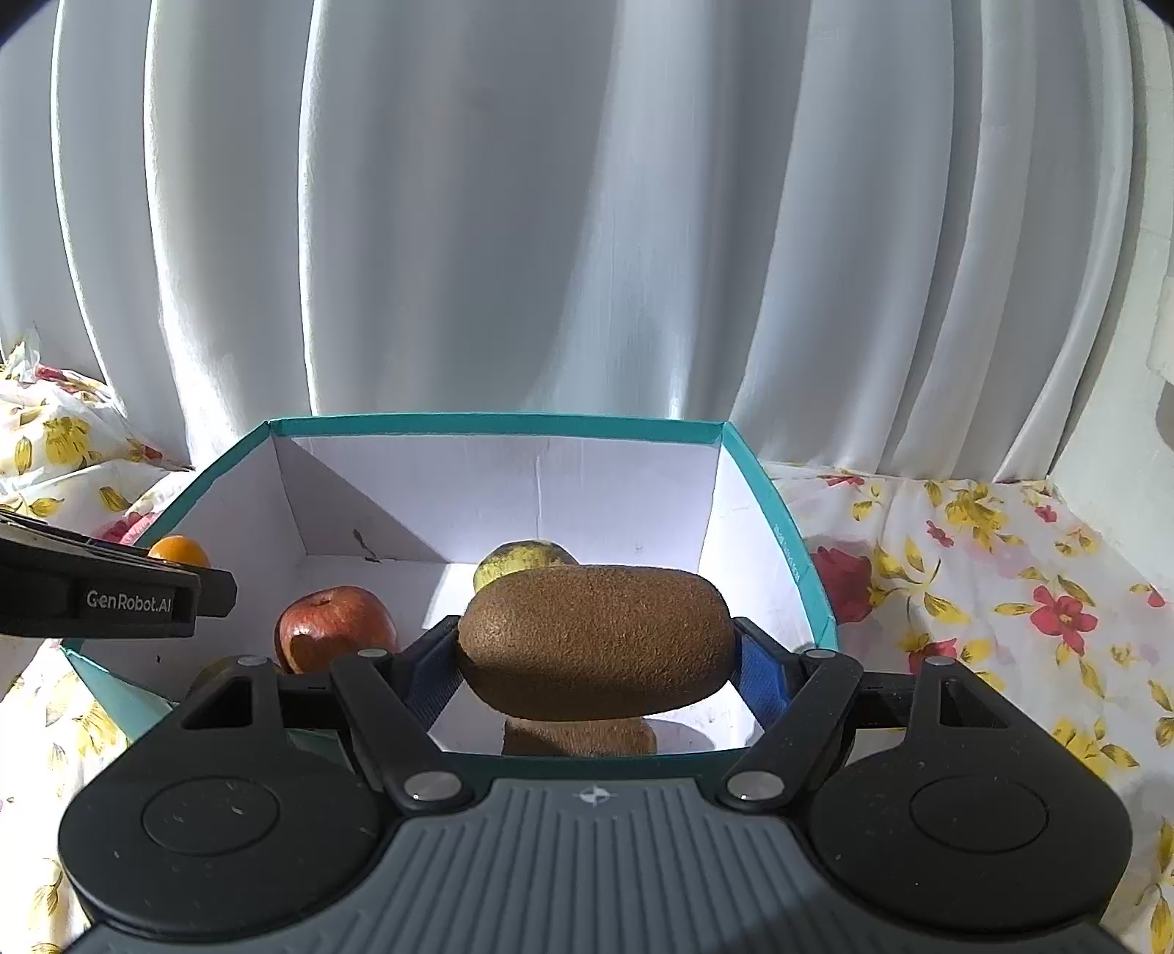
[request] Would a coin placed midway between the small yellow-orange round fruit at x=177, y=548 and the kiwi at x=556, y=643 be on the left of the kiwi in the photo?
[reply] Yes.
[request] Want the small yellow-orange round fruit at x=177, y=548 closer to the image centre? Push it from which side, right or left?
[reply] Left.
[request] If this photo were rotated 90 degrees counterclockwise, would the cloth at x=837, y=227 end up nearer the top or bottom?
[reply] Top.
